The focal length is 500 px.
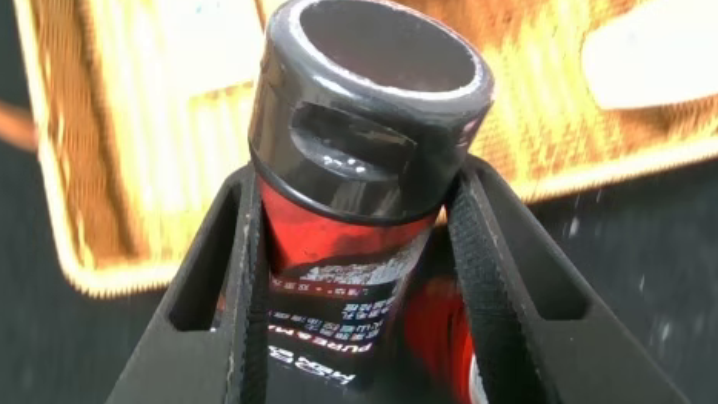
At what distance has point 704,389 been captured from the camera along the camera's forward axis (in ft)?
1.149

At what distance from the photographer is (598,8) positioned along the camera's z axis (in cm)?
35.9

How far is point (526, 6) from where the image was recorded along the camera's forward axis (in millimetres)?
356

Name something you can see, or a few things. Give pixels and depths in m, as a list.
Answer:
- tube (355, 208): 0.099 m

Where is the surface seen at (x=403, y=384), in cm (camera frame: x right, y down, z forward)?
(2.9, 12.1, 33.5)

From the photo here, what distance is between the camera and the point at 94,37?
0.323 metres

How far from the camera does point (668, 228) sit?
35.9 centimetres

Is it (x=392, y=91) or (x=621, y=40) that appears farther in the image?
(x=621, y=40)

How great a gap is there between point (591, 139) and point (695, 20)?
0.313 ft

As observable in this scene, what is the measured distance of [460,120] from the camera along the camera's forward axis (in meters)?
0.093

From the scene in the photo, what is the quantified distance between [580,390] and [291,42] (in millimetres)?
73

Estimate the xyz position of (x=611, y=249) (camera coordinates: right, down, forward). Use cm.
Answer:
(17.1, 3.2, 35.5)

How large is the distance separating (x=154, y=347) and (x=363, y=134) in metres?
0.050

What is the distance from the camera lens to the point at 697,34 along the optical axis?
27.8 centimetres

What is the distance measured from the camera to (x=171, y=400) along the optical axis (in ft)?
0.224

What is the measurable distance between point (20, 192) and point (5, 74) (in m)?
0.086

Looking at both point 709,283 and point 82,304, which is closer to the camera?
point 82,304

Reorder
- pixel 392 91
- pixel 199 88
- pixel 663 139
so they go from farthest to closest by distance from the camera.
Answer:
pixel 663 139 → pixel 199 88 → pixel 392 91
